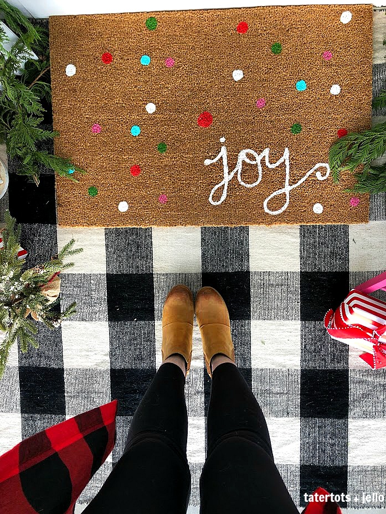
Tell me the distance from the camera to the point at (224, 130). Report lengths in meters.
1.34

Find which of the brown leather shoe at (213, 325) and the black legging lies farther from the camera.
brown leather shoe

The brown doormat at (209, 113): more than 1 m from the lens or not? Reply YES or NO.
YES.

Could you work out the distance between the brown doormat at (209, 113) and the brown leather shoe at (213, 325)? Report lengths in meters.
0.58

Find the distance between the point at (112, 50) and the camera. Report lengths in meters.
1.34

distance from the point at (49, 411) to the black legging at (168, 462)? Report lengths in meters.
0.58

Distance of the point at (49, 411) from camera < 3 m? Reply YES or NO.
YES.

